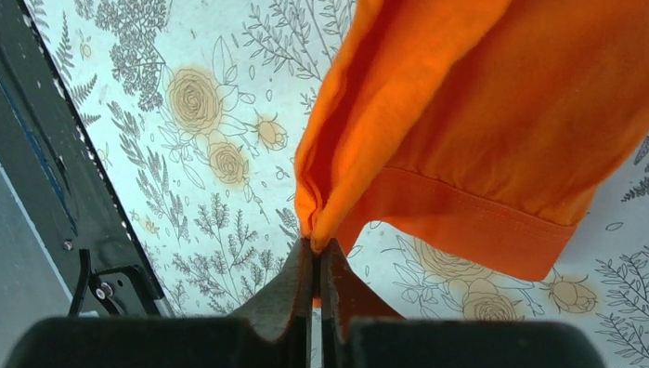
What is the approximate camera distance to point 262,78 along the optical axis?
21.9 cm

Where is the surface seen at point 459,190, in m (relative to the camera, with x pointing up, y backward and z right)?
(-0.003, -0.180, 0.060)

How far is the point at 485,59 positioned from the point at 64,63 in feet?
0.903

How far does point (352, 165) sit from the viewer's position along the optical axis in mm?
133

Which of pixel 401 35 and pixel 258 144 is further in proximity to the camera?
pixel 258 144

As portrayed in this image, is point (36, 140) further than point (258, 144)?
Yes

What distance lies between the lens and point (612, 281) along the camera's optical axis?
0.589 feet

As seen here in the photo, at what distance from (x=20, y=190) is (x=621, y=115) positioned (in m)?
0.432

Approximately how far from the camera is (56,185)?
0.329 meters

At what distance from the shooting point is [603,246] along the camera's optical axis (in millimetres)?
177

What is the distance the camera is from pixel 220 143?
0.246m

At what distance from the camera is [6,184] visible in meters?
0.358

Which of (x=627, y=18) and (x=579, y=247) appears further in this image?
(x=579, y=247)

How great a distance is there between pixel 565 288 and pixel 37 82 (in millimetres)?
368

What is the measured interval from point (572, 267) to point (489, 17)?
0.130 m

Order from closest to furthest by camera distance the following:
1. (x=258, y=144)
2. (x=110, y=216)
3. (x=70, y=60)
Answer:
(x=258, y=144) < (x=70, y=60) < (x=110, y=216)

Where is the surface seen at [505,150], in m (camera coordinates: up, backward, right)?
(0.014, -0.169, 0.076)

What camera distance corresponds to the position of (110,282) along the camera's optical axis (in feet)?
1.093

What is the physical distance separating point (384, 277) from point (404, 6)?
152 millimetres

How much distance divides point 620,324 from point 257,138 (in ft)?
0.671

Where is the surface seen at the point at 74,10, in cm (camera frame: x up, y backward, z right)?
(11.2, -25.9, -16.1)

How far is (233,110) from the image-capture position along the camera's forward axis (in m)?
0.234

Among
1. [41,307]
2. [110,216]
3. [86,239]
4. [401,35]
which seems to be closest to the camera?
[401,35]
